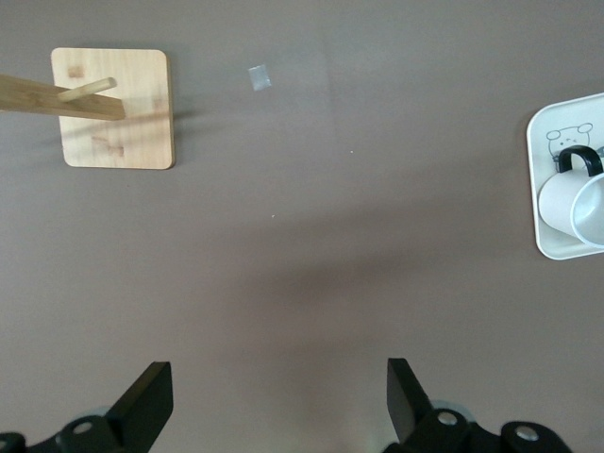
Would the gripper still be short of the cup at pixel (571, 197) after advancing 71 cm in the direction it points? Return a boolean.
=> False
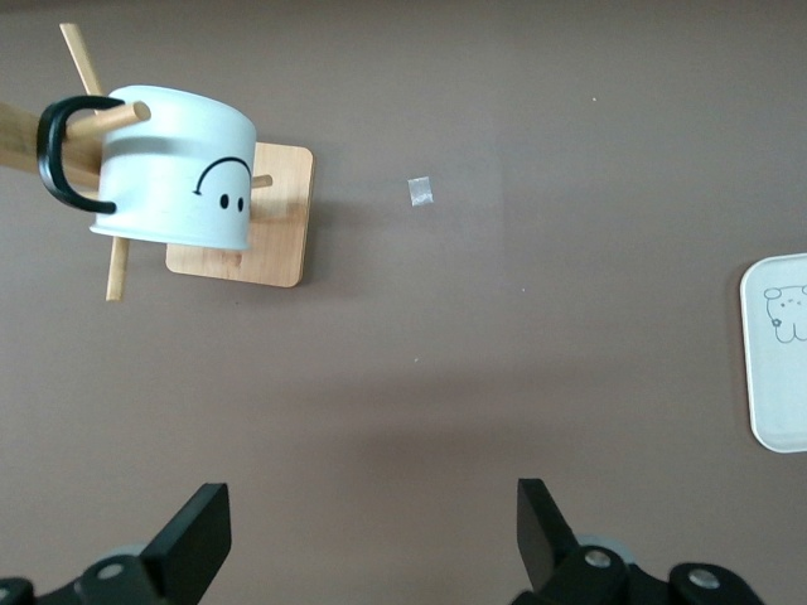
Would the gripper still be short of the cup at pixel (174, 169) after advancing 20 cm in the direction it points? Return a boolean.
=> False
